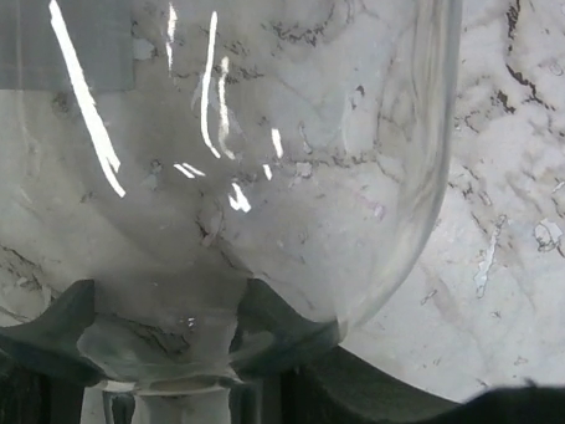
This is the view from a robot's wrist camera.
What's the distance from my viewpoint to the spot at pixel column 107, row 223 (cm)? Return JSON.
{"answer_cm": 13.8}

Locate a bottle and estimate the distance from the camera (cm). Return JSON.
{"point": [159, 177], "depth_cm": 13.8}

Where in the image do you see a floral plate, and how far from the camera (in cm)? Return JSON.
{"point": null, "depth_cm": null}

